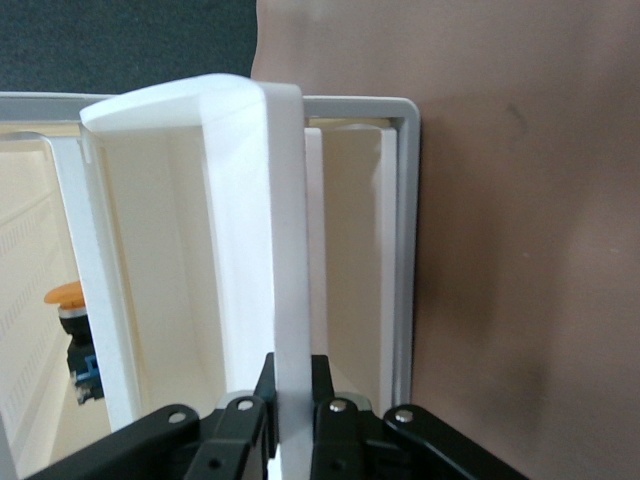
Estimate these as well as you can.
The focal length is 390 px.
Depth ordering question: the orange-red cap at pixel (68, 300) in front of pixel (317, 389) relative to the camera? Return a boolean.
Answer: False
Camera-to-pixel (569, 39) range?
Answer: 18.4 centimetres.
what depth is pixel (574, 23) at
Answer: 18.1 centimetres, roughly.
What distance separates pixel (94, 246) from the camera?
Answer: Close to 20.5 centimetres.
